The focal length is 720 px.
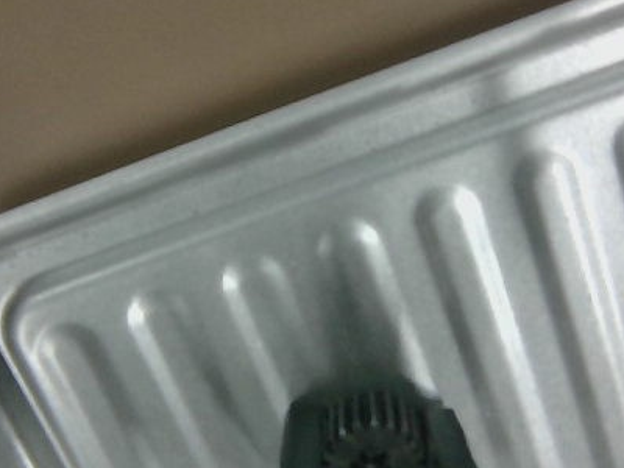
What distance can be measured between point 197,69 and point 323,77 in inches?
0.92

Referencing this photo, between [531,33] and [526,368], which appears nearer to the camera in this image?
[531,33]

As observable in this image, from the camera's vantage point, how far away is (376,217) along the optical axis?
139mm

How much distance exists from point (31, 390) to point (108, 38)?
0.07 m

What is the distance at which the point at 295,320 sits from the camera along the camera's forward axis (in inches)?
5.74

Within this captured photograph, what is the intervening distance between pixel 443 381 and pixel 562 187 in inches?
1.82

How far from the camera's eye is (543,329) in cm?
14.7

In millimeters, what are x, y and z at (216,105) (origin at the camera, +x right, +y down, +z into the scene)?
(-18, -24, 134)

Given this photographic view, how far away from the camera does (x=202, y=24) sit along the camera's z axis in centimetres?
12.9

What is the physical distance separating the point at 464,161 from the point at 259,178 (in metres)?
0.04

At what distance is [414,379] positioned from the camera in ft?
0.49

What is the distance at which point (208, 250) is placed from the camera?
5.53 inches

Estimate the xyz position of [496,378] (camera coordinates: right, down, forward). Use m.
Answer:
(0.038, 0.030, 0.151)

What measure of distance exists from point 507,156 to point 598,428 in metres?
0.06

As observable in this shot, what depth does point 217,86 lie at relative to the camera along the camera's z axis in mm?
132

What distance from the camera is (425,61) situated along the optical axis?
129 millimetres

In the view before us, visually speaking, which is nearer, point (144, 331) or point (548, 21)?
point (548, 21)

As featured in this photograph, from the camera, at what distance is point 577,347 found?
148 mm

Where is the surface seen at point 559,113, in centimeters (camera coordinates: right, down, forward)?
(4.6, -2.3, 13.3)
